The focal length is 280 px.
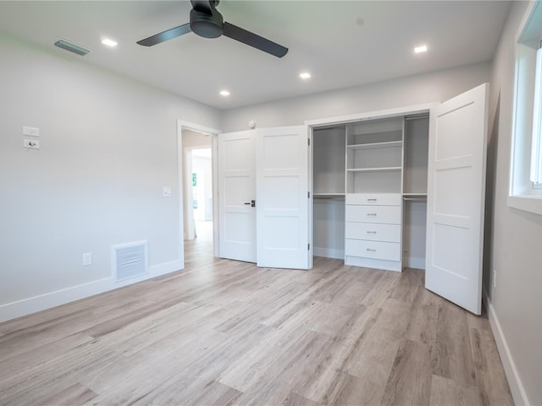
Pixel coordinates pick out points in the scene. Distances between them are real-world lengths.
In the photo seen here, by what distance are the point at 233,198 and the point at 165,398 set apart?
3270 mm

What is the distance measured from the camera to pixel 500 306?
203 cm

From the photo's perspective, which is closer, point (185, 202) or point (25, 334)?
point (25, 334)

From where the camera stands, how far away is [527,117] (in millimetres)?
1755

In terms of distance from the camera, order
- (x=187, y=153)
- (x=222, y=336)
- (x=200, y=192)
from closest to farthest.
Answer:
(x=222, y=336)
(x=187, y=153)
(x=200, y=192)

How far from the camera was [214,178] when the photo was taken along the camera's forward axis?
475 cm

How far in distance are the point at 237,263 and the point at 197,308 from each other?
1.70m

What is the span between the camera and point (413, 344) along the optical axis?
6.63 feet

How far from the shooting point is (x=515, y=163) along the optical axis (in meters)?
1.84

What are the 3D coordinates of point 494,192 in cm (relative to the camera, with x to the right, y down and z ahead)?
(200, -9, 246)

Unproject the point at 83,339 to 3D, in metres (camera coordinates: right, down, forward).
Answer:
(-1.46, 1.07, 2.15)

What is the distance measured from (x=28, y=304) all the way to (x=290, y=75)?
12.1 ft

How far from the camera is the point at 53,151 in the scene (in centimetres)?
277

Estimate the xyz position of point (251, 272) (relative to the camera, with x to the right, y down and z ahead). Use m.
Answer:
(-0.28, 0.98, 3.91)

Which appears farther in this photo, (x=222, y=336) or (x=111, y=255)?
(x=111, y=255)

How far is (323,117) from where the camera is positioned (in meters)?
4.05

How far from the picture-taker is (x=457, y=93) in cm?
320

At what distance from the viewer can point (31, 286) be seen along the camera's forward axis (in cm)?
263

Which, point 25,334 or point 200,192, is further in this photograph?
point 200,192

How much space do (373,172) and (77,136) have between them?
3904 millimetres

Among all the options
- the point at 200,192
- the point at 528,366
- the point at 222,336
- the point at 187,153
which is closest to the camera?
the point at 528,366

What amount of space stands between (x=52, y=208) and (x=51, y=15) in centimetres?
171

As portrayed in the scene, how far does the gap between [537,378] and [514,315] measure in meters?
0.53
